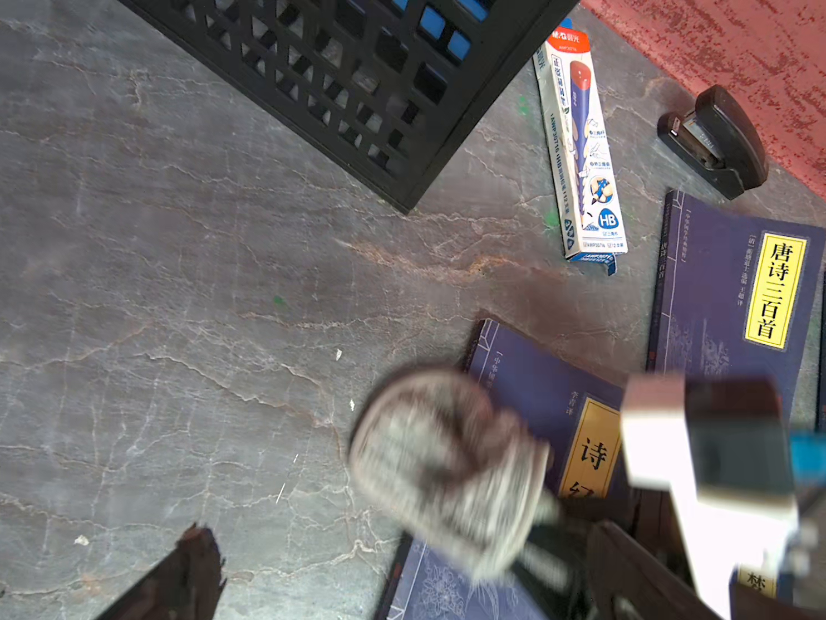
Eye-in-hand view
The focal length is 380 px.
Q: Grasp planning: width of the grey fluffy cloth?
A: Close to 0.100 metres.
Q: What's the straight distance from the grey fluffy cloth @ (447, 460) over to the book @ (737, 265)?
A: 0.323 metres
